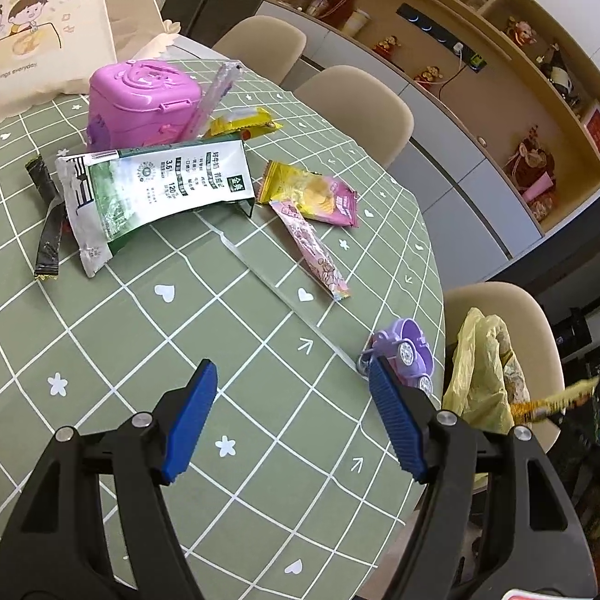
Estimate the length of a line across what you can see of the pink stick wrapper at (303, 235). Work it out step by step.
Physical span ≈ 11.4 cm
Edge pixels: (283, 201), (342, 299)
Span in the image = sqrt((342 - 283)^2 + (299 - 201)^2) = 114 px
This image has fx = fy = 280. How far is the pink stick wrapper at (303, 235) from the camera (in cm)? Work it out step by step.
Distance = focal length * physical span / span in the image = 280 * 11.4 / 114 = 28.0 cm
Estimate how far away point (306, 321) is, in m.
0.23
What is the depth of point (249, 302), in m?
0.22
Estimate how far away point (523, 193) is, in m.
0.90
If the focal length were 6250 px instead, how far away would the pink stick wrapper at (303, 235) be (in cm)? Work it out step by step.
Distance = focal length * physical span / span in the image = 6250 * 11.4 / 114 = 625.0 cm
